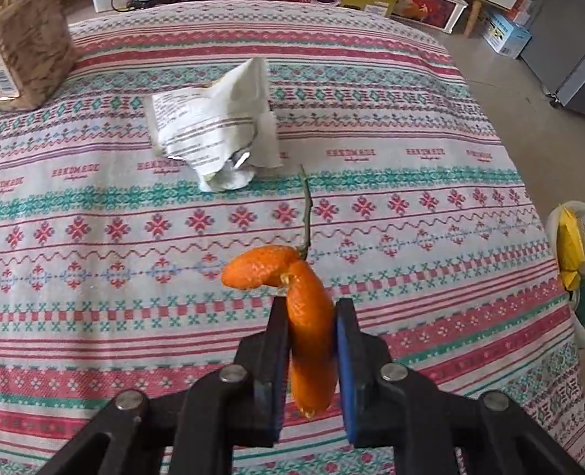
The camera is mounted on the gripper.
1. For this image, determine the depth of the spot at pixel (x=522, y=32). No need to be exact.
The spot at pixel (x=522, y=32) has a depth from the camera of 96 centimetres.
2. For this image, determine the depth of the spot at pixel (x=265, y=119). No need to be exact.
The spot at pixel (x=265, y=119) has a depth from the camera of 22 centimetres.
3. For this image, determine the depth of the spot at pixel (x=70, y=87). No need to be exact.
The spot at pixel (x=70, y=87) has a depth from the camera of 24 centimetres.
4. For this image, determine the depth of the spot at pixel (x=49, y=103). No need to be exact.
The spot at pixel (x=49, y=103) has a depth from the camera of 23 centimetres.
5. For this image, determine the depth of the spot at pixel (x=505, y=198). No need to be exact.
The spot at pixel (x=505, y=198) has a depth from the camera of 27 centimetres.
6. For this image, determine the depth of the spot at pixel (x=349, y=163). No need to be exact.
The spot at pixel (x=349, y=163) has a depth from the camera of 25 centimetres.
